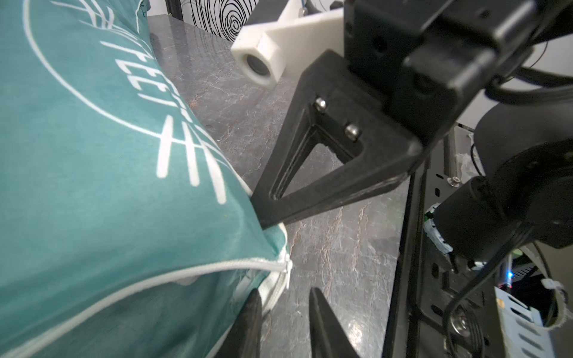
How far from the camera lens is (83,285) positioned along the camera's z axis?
0.063m

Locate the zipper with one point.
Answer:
(185, 275)

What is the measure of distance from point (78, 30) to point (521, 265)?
0.366 meters

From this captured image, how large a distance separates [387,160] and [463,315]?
171 millimetres

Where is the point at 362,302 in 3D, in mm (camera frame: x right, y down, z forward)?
(65, 98, 168)

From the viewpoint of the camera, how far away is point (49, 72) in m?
0.082

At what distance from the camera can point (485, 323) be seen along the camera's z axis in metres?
0.163

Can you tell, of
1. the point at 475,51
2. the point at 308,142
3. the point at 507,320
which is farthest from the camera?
the point at 507,320

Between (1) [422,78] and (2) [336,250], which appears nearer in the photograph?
(1) [422,78]

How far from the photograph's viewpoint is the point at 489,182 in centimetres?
13.9

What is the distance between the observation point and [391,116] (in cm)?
8.5

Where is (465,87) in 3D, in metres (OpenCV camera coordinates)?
(0.054, -0.026, 0.060)

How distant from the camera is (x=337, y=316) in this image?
15.9 centimetres

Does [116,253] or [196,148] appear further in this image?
[196,148]

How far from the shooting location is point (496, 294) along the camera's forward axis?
0.591 ft

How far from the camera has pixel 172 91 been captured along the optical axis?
118 mm

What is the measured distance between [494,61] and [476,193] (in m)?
0.163

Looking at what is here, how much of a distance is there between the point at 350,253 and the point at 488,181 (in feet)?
0.382
